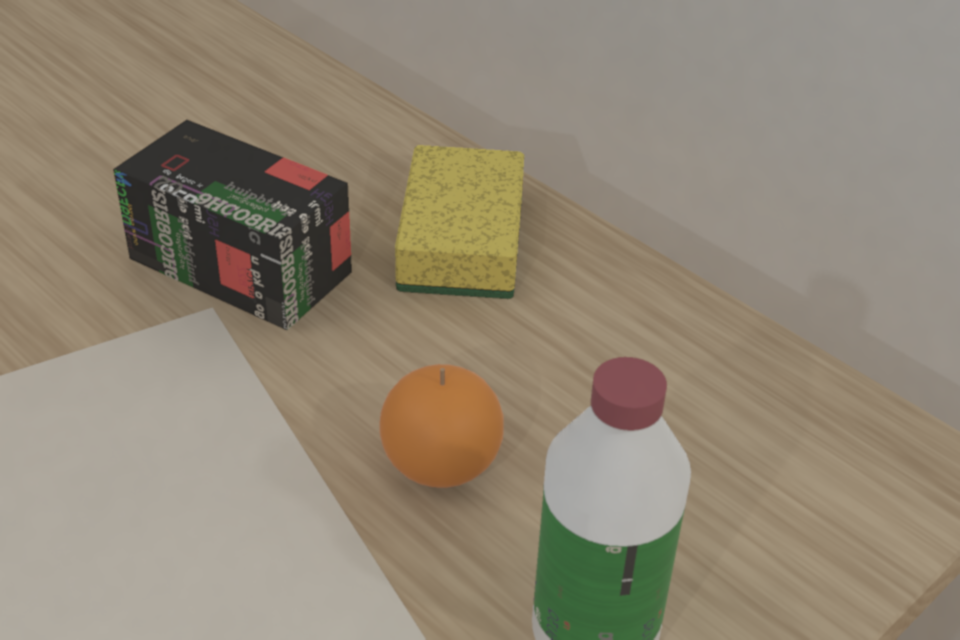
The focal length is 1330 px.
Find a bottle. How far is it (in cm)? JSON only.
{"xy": [611, 512], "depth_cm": 54.5}
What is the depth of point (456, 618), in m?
0.64
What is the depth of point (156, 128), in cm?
96.0
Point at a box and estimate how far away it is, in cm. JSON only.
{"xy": [236, 222], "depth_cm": 76.4}
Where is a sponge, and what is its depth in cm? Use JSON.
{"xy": [460, 222], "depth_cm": 82.4}
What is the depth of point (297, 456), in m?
0.72
